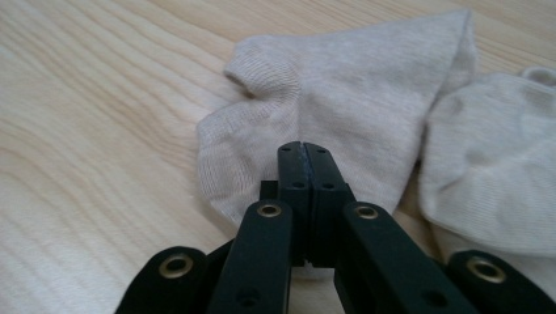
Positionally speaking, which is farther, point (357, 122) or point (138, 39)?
point (138, 39)

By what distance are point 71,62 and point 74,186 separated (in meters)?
0.065

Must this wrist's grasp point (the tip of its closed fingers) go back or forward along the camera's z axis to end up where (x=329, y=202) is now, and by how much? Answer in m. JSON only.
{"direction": "back", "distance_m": 0.037}

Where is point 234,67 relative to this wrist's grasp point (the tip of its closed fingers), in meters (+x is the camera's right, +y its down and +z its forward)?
(-0.027, -0.043, 0.005)

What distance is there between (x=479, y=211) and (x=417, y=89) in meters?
0.047

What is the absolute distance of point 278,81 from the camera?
109 mm

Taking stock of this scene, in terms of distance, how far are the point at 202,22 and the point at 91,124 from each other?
77 millimetres

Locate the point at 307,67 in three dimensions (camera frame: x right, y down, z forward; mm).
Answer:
(12, -37, 117)

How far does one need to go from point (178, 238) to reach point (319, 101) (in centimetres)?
7.1

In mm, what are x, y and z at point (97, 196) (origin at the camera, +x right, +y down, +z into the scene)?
(-67, 15, 105)

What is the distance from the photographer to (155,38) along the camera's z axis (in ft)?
0.471

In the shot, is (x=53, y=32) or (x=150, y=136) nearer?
(x=150, y=136)

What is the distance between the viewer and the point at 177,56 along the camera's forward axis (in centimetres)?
13.9

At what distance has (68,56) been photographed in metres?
0.135

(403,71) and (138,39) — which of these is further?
(138,39)

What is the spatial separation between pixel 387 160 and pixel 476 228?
3.4 centimetres

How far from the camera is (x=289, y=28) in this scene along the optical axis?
15.3 centimetres

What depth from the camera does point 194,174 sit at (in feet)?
0.356

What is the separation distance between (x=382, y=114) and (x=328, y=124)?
0.019m

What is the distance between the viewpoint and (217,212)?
0.100 meters

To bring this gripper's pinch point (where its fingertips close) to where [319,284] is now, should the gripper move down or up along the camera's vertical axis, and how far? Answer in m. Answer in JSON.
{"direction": "down", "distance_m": 0.033}

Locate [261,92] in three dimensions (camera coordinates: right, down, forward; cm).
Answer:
(-0.6, -2.5, 11.0)

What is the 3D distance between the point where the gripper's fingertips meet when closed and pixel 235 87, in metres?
0.050

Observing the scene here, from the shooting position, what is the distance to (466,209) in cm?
9.1

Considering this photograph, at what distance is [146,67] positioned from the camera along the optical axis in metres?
0.135
